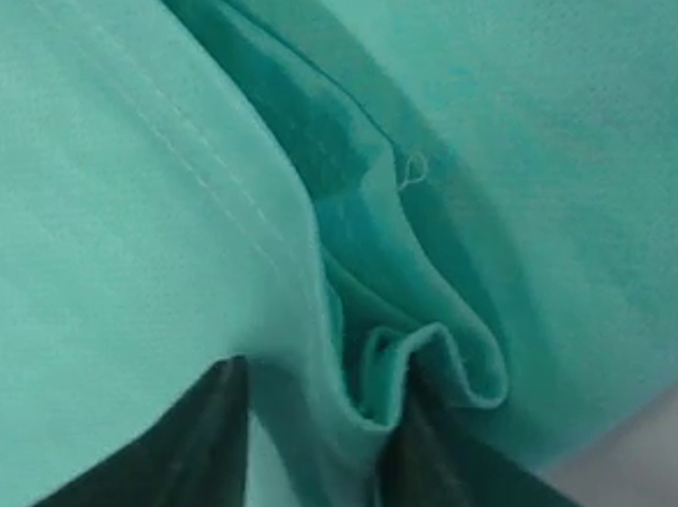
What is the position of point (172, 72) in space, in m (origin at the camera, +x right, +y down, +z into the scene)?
(-0.025, -0.027, 0.136)

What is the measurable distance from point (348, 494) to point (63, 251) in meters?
0.066

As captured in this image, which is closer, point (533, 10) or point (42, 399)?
point (533, 10)

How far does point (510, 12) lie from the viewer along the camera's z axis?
0.124 metres

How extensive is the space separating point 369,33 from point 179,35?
0.028 meters

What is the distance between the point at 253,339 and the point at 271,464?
0.022 meters

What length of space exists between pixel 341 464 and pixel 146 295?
0.149 ft

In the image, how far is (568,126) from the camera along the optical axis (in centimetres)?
12.5

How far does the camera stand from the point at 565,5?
0.397 feet

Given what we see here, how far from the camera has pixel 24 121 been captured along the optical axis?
15.7 centimetres

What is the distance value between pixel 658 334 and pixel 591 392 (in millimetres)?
13

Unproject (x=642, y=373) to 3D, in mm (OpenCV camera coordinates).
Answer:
(43, 17, 131)

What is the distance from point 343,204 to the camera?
0.137m

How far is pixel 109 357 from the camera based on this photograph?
16.5 centimetres

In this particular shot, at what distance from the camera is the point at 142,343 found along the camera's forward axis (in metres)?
0.161

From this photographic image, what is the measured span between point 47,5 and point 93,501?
0.090 m

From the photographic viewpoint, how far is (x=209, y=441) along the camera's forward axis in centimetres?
10.6

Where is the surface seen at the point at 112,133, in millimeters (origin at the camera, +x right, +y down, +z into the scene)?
(-37, -20, 150)

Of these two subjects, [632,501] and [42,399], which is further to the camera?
[42,399]

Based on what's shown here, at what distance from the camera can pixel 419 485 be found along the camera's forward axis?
0.304ft

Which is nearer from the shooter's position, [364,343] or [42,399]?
[364,343]
